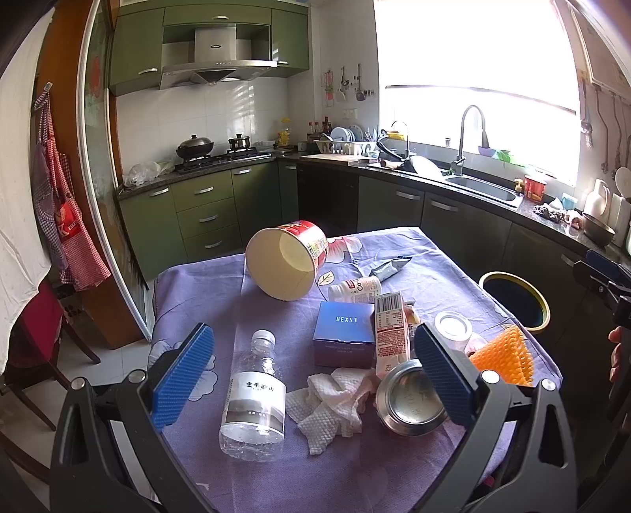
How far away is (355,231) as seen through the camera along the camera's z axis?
139.7cm

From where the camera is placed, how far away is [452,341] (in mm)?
228

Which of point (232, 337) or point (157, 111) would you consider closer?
point (232, 337)

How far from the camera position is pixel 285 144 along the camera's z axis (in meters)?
2.202

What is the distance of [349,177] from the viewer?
1276mm

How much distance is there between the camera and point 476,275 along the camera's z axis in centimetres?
85.1

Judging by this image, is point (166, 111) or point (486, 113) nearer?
point (486, 113)

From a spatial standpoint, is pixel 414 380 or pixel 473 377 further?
pixel 414 380

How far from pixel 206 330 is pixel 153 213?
172.7 cm

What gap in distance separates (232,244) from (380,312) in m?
1.770

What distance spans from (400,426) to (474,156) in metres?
1.512

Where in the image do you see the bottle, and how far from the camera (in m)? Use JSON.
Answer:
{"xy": [254, 394], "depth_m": 0.213}

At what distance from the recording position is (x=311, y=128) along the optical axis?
2.016 m

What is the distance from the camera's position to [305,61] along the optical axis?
5.576 feet

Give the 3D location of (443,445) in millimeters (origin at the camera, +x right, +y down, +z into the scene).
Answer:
(148, 213, 184)

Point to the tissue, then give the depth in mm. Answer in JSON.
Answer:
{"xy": [330, 398], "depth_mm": 233}

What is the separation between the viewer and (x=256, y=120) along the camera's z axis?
206.1cm

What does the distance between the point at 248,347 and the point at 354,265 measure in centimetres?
28.7

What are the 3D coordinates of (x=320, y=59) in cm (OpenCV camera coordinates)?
(5.9, -183.8, 169.3)
